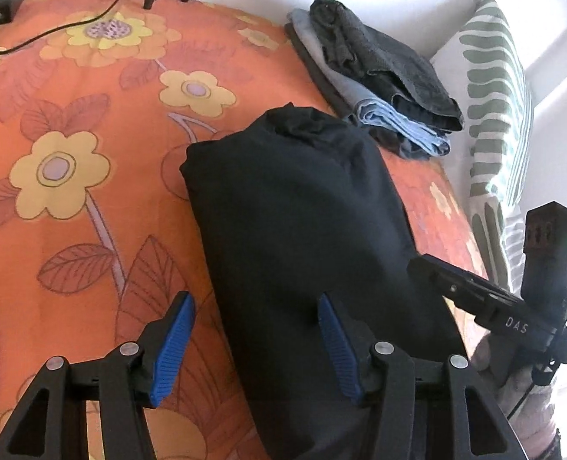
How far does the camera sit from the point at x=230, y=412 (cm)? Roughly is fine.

11 centimeters

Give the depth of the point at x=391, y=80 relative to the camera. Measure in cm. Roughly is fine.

28 centimeters

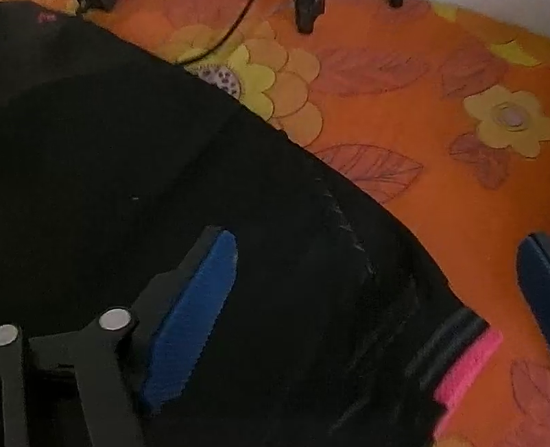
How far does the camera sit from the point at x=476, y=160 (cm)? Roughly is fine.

23 centimeters

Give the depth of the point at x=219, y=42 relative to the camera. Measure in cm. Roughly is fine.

31 centimeters

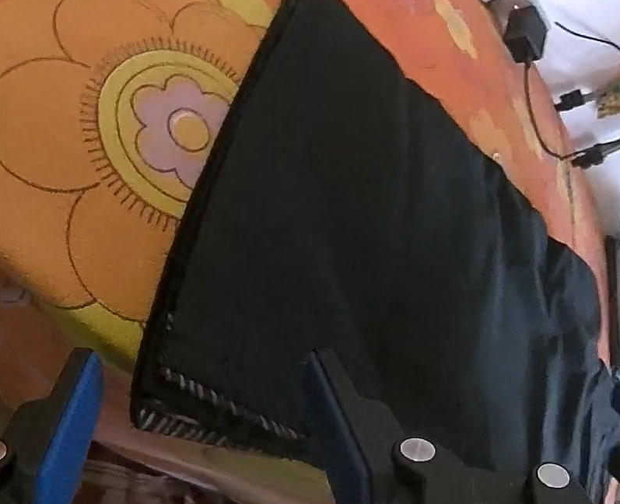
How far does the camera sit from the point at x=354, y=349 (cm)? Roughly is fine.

16 centimeters

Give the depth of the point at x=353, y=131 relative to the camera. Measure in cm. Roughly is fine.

20 centimeters

